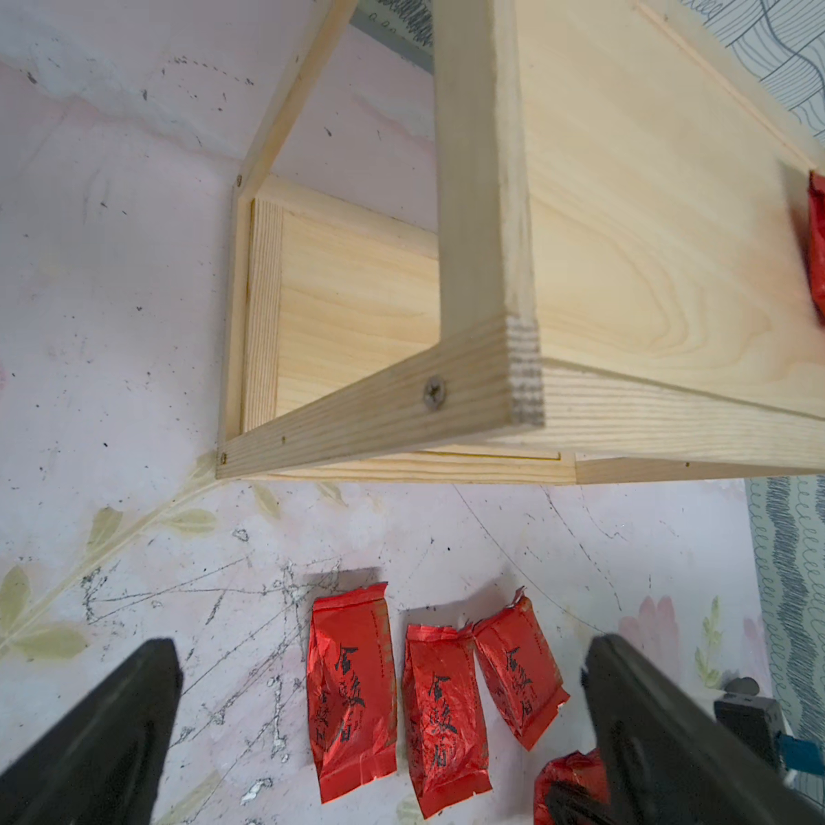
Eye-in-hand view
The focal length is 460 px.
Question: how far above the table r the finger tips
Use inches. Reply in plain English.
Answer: To bring its tips level with the table, the hand must descend 7.8 in.

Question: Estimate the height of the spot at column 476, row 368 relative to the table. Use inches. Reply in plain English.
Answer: The spot at column 476, row 368 is 8.7 in above the table.

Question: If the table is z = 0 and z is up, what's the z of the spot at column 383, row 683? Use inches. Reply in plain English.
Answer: Measured up from the table, the spot at column 383, row 683 is at 0.8 in.

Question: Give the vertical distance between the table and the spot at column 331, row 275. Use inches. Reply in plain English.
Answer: Relative to the table, the height of the spot at column 331, row 275 is 0.8 in.

